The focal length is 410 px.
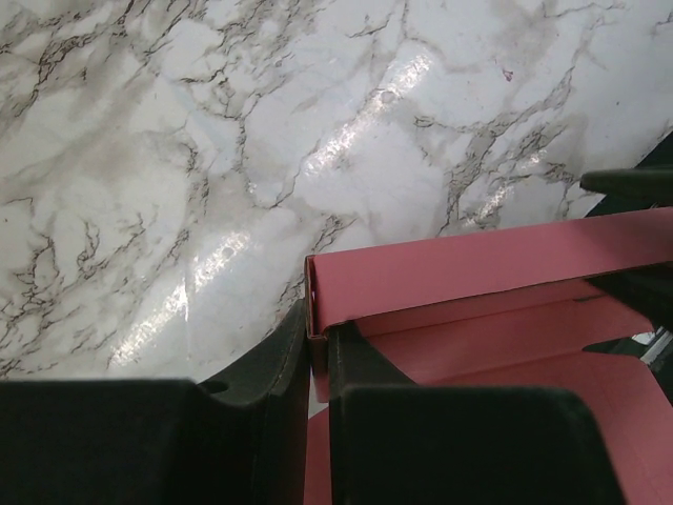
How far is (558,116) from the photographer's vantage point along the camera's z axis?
0.281m

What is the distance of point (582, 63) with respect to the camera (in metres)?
0.283

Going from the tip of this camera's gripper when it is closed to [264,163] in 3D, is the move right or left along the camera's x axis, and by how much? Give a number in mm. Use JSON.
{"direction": "left", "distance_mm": 41}

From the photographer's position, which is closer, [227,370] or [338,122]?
[227,370]

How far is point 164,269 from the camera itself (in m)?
0.256

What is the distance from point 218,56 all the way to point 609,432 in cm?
28.9

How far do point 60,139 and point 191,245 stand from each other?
0.103 metres

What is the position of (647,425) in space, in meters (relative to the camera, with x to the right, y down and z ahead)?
(0.126, 0.069, 0.167)

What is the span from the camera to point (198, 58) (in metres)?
0.259

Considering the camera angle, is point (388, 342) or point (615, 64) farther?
point (615, 64)

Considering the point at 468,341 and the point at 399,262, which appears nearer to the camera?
the point at 399,262

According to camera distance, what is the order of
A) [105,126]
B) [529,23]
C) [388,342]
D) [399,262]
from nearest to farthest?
[399,262], [388,342], [105,126], [529,23]

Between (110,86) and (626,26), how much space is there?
350mm

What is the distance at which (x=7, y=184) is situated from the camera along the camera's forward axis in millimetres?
248

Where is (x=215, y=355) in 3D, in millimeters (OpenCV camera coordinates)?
(-78, 61, 259)

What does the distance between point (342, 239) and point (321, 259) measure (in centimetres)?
15.1

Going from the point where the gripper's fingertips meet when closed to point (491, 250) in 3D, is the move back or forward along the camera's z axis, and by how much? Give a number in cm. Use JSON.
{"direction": "back", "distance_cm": 3.1}

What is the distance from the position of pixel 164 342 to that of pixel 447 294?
0.678 ft

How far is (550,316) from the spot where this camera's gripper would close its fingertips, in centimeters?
11.7

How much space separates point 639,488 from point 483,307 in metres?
0.088

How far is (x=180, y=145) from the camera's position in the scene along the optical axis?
258mm

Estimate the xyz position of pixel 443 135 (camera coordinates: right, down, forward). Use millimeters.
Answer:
(69, -82, 274)

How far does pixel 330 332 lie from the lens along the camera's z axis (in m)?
0.108

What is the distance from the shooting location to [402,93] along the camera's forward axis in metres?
0.271

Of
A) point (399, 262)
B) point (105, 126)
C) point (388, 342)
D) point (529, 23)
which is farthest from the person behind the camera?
point (529, 23)

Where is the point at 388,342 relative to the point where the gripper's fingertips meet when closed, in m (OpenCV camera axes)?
(0.029, 0.020, 0.041)

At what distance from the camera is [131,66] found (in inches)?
10.06
